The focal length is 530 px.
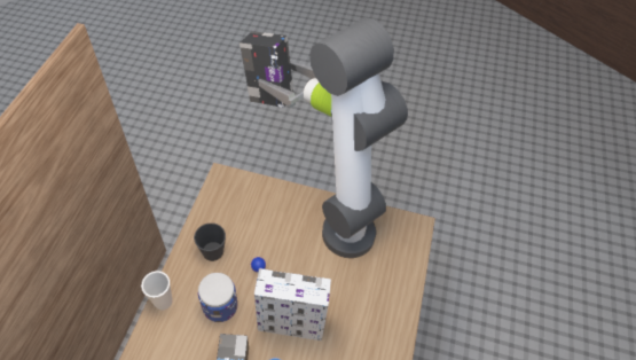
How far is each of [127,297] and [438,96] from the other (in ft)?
6.01

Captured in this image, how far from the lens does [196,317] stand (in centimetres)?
127.3

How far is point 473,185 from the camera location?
2498mm

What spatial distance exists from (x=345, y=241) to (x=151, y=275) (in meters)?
0.50

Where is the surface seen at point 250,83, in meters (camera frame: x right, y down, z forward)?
(-0.171, -0.244, 1.313)

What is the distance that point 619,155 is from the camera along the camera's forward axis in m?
2.65

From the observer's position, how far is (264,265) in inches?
52.49

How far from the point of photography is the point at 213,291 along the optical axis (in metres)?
1.21

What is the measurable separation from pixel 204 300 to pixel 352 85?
0.59 m

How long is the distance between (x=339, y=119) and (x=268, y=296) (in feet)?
1.29

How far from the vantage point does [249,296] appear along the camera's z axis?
1.31 metres

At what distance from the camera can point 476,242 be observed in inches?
91.41

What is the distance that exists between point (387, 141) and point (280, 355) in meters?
1.57

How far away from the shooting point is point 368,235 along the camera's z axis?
55.10 inches

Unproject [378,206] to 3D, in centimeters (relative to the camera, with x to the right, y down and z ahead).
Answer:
(14.4, 6.5, 129.9)

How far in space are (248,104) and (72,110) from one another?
148.0cm

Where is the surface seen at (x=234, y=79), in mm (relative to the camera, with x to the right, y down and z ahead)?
(-455, -546, 2822)

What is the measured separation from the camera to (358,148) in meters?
1.11
